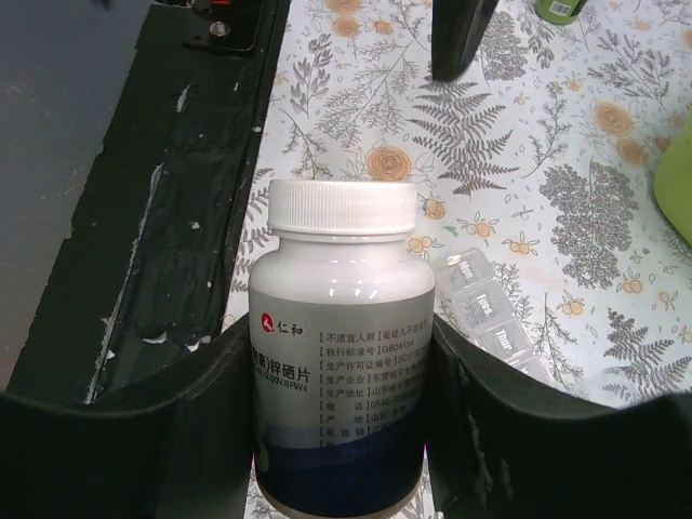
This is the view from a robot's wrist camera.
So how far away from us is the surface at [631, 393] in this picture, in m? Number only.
0.309
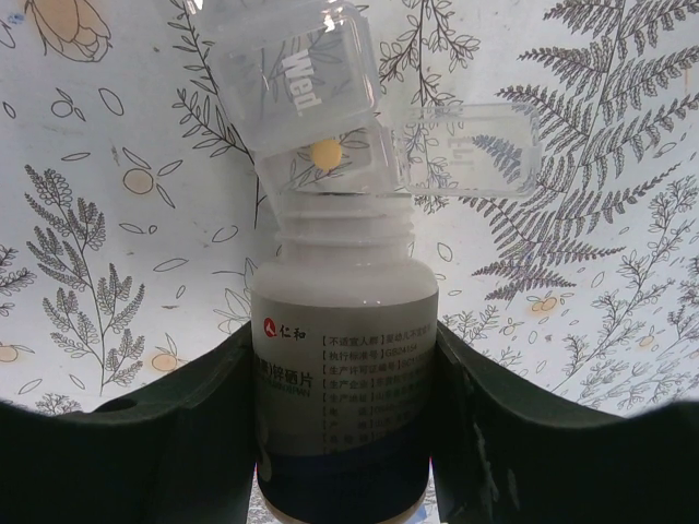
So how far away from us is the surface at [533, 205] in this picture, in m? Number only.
0.178
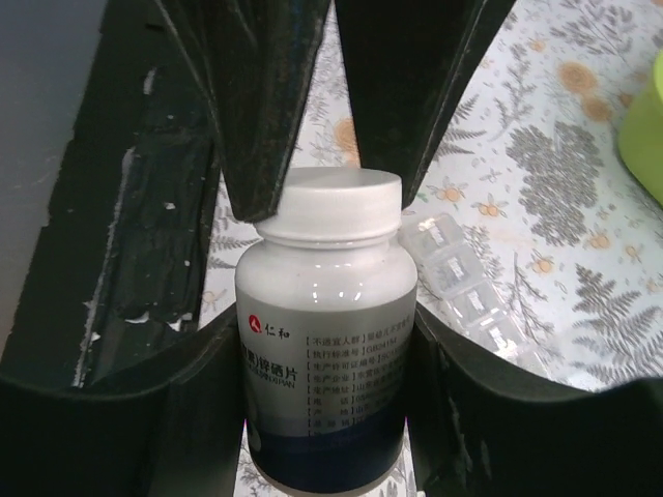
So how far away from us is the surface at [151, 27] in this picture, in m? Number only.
0.392
